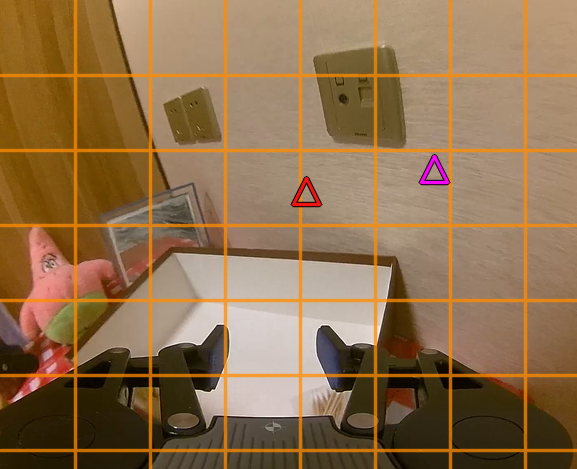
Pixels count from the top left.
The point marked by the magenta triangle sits 24.0 centimeters from the camera.
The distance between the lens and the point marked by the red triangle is 37.6 centimeters.
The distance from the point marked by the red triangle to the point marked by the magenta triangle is 17.1 centimeters.
